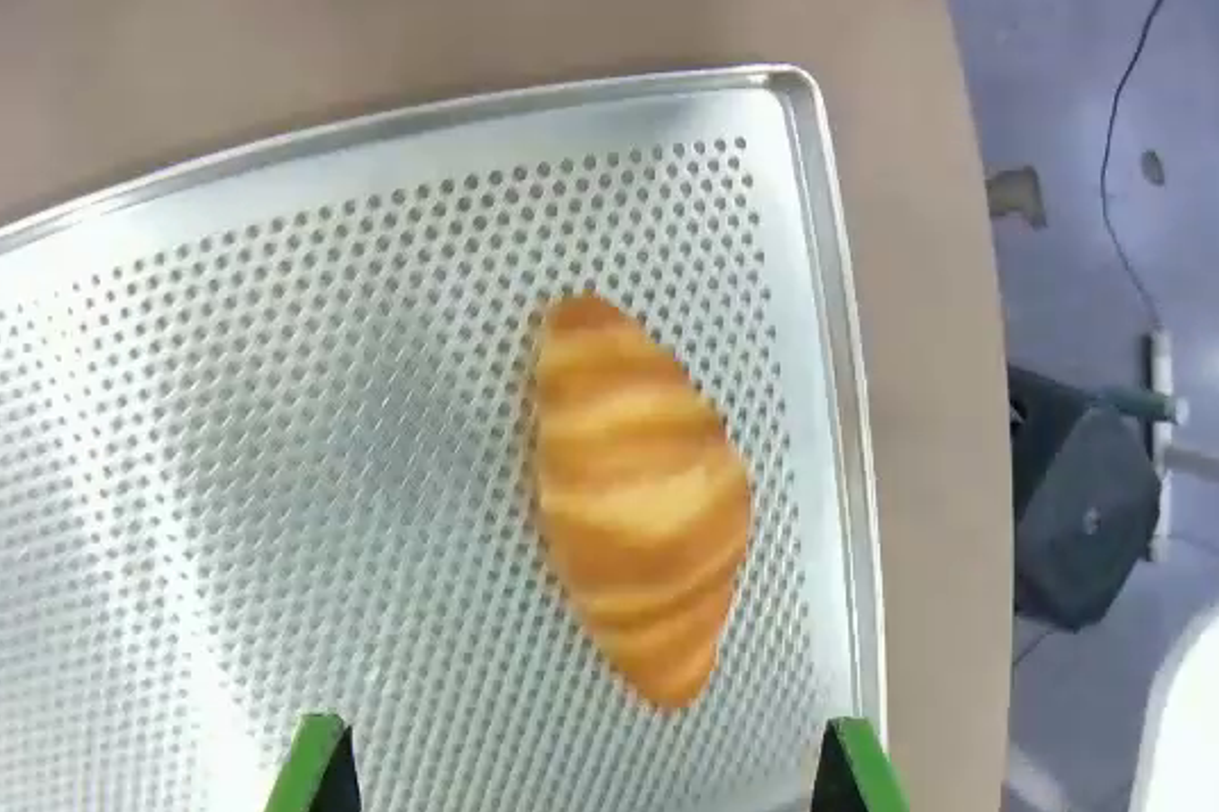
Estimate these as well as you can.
I'd like the real length of the croissant, please.
[A] 13 centimetres [B] 6 centimetres [C] 8 centimetres [D] 19 centimetres

[A] 13 centimetres

Any idea how wide the croissant is?
[A] 4 centimetres [B] 7 centimetres

[B] 7 centimetres

How far is the perforated tray from me, looking through this camera?
[A] 53 centimetres [B] 25 centimetres

[B] 25 centimetres

please estimate depth for the croissant
[A] 24 centimetres [B] 50 centimetres

[A] 24 centimetres

